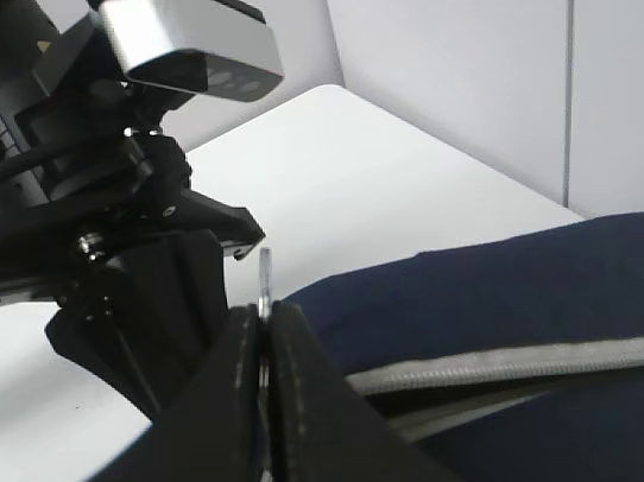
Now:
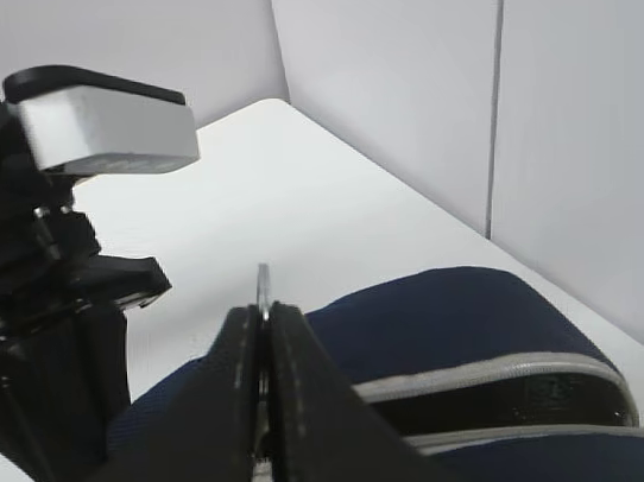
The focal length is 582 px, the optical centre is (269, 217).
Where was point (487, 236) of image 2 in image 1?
[565, 204]
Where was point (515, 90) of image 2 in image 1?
[590, 44]
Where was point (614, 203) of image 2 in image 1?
out of view
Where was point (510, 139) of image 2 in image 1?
[586, 97]
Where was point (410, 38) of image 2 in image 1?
[472, 3]
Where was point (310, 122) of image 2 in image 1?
[367, 104]
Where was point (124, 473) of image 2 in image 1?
on the gripper
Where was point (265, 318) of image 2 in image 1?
on the gripper
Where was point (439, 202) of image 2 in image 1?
[508, 174]
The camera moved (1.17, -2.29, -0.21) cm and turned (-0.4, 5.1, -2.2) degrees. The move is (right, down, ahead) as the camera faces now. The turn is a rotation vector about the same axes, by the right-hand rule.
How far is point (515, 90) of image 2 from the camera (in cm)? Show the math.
Same point in image 1: (590, 44)
Lens distortion: small
With the camera's turn undone = (590, 44) rotated by (0.4, -5.1, 2.2) degrees = (532, 58)
Shift in y = 58 - 90 = -32 px
Pixels from centre = 58 - 217 = -159 px
Depth = (focal length · move down - pixels from centre · move ahead) / shift = (582 · (-2.29) - (-159) · (-0.21)) / (-32) = (-1332.78 - 33.39) / (-32) = -1366.17 / (-32) = 42.7 cm
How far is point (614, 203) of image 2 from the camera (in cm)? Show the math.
Same point in image 1: out of view, so can't triangulate
Depth by eye ≈ 39.5 cm
